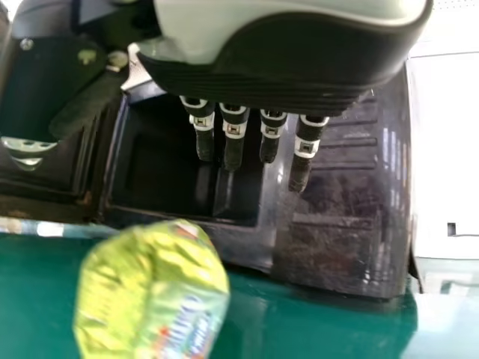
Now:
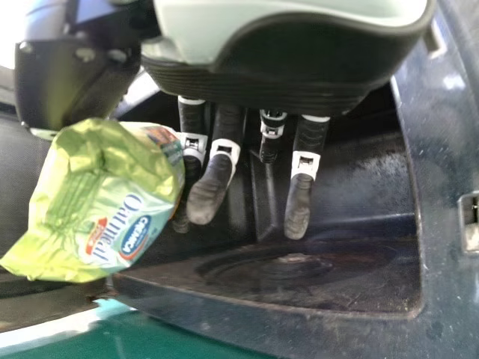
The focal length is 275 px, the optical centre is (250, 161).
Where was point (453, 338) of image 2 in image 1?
[258, 244]
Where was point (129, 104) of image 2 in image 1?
[142, 98]
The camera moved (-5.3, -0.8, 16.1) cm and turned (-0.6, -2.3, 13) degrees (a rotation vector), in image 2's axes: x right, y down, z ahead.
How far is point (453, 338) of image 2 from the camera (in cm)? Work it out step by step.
In image 1: (258, 244)
Lens distortion: too large to triangulate
Depth ≈ 7.9 cm
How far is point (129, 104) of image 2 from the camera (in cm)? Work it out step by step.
In image 1: (142, 98)
Lens distortion: too large to triangulate
Depth ≈ 25.1 cm
